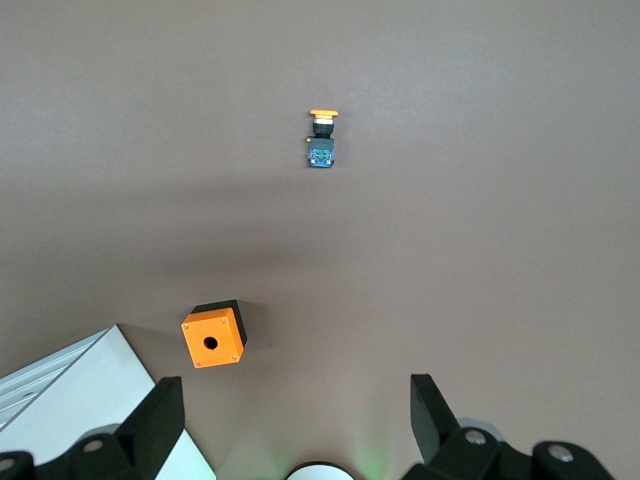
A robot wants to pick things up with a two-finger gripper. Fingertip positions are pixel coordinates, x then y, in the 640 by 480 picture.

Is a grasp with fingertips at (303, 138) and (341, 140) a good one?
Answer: Yes

